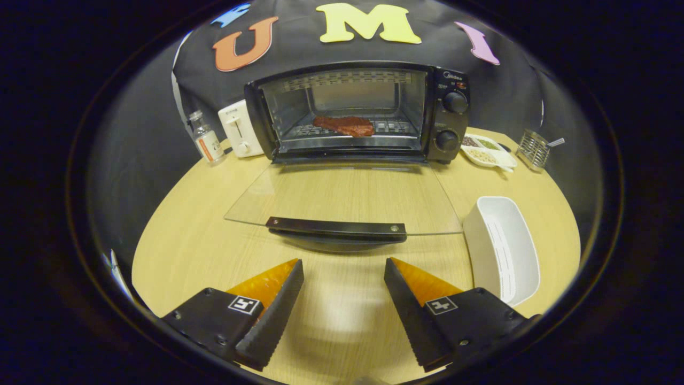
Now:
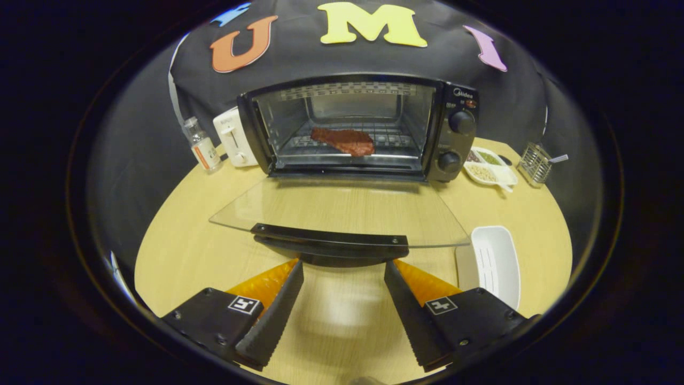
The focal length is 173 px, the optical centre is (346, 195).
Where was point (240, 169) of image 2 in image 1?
[243, 159]
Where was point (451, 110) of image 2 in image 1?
[444, 91]
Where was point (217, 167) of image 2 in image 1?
[220, 159]
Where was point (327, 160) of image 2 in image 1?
[329, 143]
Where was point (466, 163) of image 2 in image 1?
[464, 146]
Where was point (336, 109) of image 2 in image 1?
[337, 102]
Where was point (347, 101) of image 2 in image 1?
[347, 93]
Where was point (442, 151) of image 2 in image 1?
[439, 130]
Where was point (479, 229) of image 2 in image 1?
[484, 199]
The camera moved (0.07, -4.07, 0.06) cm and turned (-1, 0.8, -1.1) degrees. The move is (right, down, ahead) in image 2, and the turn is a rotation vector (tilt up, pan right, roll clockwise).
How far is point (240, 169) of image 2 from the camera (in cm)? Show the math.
In image 1: (243, 159)
Lens distortion: too large to triangulate
Depth ≈ 37.7 cm
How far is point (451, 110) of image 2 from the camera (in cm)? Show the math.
In image 1: (444, 91)
Lens distortion: too large to triangulate
Depth ≈ 16.8 cm
